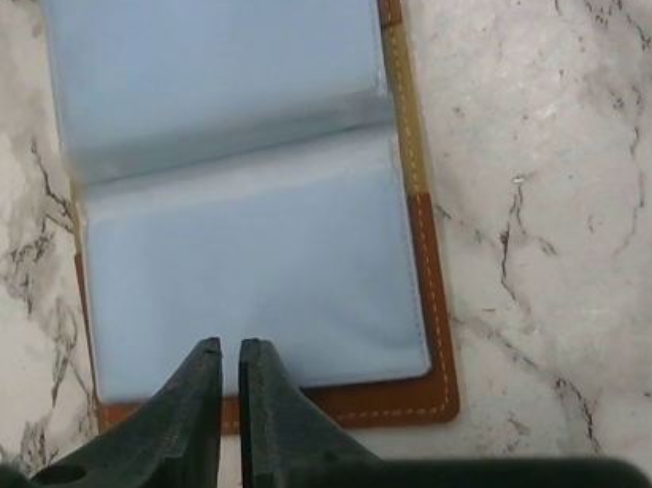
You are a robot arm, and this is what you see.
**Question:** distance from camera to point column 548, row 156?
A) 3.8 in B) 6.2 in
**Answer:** B

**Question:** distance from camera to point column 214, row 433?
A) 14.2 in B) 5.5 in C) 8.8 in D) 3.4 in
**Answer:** B

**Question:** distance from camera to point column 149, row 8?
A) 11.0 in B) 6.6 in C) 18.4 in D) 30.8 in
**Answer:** B

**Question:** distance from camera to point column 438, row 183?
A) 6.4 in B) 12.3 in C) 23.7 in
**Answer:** A

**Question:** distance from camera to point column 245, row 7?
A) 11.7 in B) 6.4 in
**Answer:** B

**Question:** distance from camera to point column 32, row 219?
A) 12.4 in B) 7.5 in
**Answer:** B

